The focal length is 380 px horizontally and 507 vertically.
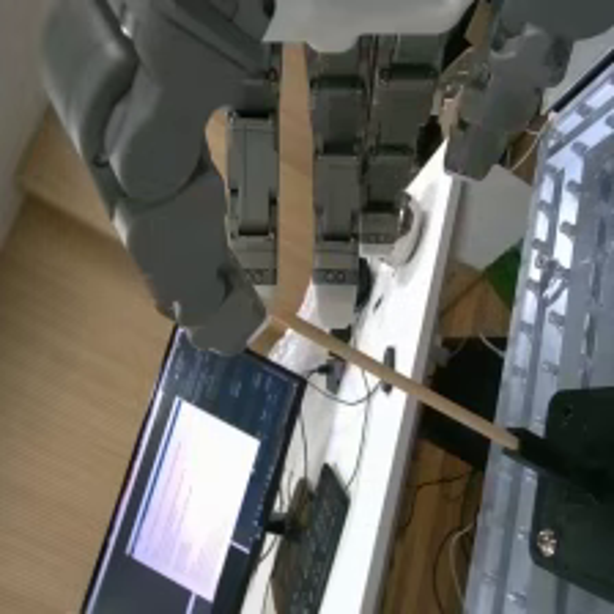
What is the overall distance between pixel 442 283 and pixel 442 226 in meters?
0.07

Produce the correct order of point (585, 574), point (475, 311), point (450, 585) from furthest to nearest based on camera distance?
point (475, 311) > point (450, 585) > point (585, 574)

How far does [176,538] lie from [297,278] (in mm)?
1706

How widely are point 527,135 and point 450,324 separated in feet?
2.49

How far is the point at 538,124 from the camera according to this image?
1705 millimetres

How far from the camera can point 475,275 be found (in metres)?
1.80

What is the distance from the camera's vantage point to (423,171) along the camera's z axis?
77.7cm

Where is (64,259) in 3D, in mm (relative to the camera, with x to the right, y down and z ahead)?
(-1629, -232, 2461)

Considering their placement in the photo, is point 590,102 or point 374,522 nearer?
point 590,102

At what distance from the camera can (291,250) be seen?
245.7 centimetres

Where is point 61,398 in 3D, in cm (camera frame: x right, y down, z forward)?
(-162.3, 45.8, 242.5)

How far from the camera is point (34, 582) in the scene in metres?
2.33

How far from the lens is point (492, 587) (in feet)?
0.73

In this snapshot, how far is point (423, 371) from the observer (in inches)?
22.04

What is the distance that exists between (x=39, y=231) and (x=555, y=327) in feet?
9.73

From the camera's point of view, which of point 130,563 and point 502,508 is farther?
point 130,563

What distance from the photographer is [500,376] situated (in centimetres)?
74.3

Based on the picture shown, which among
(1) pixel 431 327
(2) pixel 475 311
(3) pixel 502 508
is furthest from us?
(2) pixel 475 311

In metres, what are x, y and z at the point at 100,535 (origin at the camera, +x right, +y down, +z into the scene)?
(-1.352, 1.114, 2.387)

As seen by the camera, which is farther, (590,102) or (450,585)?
(450,585)

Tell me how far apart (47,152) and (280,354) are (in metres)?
2.26

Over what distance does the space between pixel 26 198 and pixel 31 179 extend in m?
0.23

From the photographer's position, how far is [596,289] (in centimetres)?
22.0
